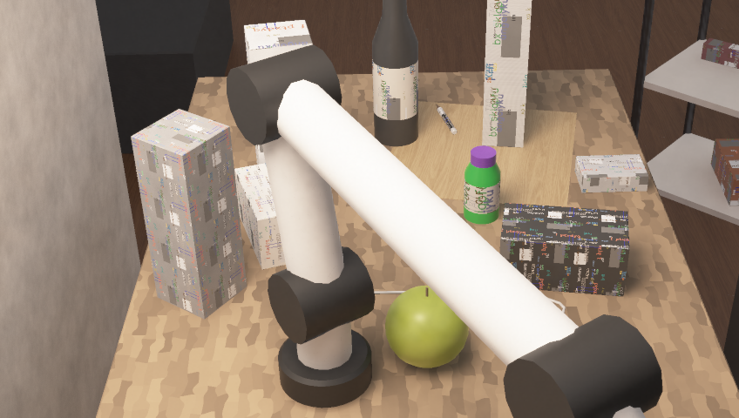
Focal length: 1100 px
the box at x=567, y=247 camera distance (centimeters):
117
more remote of point x=404, y=239 and the bottle at x=482, y=186:
bottle at x=482, y=186
point x=436, y=54 z distance from camera (centimeters):
335
point x=624, y=231 z-depth (centimeters):
118
more distant: point x=135, y=266 or point x=637, y=19:
point x=637, y=19
point x=362, y=342 z distance from camera (centimeters):
108
depth of point x=109, y=25 (centimeters):
288
